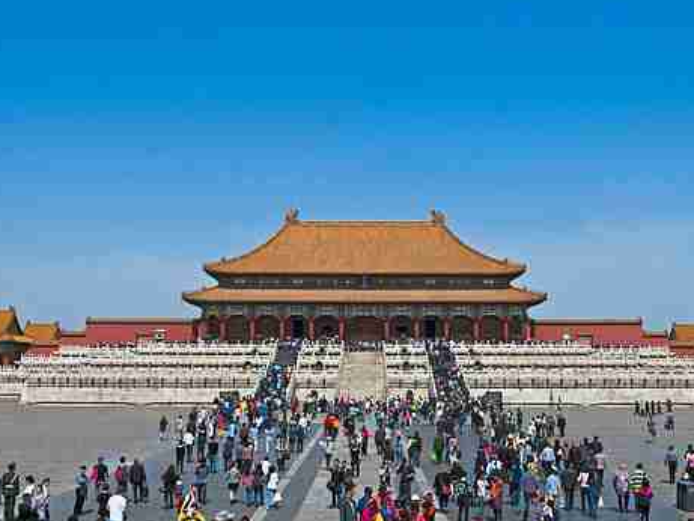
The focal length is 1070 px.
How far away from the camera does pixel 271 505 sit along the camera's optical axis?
22.6 metres

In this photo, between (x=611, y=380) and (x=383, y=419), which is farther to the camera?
(x=611, y=380)

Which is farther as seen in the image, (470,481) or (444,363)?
(444,363)

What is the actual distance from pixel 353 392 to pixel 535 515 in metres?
35.8

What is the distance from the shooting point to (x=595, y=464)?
908 inches

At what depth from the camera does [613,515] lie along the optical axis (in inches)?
877

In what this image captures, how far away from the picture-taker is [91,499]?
23729 mm

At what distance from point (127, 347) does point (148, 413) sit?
81.8 ft

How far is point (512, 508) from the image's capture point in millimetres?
23138

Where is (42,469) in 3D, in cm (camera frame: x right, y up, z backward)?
(-801, -550, -2831)

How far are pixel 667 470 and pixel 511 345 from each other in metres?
39.6

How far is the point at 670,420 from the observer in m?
39.5

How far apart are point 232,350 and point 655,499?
4405 cm

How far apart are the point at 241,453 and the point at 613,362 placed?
134 feet

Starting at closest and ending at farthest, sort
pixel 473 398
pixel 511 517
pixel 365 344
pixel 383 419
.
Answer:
pixel 511 517 < pixel 383 419 < pixel 473 398 < pixel 365 344

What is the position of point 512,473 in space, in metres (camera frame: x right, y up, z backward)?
(3.70, -4.77, -23.84)

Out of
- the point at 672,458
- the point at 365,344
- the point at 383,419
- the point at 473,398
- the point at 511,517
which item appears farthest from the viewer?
the point at 365,344

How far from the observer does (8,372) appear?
209 feet

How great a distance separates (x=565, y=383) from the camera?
53978 mm

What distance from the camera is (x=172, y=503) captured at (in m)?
23.0

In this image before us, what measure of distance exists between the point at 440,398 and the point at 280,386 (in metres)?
8.21

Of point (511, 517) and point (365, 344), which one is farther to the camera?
point (365, 344)

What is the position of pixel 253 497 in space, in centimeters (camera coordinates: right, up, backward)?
(-205, -523, -2358)
